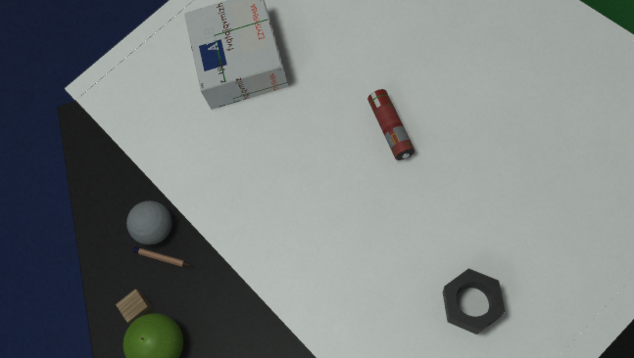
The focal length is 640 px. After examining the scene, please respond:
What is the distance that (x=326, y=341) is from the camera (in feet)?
1.299

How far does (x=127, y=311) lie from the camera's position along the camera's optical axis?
0.916 meters

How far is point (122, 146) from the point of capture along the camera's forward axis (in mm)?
468

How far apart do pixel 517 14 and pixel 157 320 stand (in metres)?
0.623

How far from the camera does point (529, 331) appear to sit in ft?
1.260

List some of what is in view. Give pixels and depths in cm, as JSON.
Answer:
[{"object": "nut", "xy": [481, 285], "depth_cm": 38.4}, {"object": "battery", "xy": [391, 124], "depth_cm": 43.1}, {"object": "block", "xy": [134, 306], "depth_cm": 91.8}, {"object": "pencil", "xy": [161, 257], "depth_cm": 96.0}]

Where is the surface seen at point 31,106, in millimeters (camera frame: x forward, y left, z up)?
(1979, 892, 229)

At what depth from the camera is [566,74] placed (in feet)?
1.460

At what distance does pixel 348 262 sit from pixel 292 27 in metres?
0.189

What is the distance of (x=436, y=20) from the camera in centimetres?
47.5

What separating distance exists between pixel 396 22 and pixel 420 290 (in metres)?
0.202

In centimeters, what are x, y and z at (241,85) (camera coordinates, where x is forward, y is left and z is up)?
(45.1, 5.3, 6.6)

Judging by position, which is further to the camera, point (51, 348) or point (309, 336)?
point (51, 348)

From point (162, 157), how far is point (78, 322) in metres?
1.398

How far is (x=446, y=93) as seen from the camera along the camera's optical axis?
1.480 feet

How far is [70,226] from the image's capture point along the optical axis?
5.917ft

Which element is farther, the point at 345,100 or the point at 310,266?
the point at 345,100
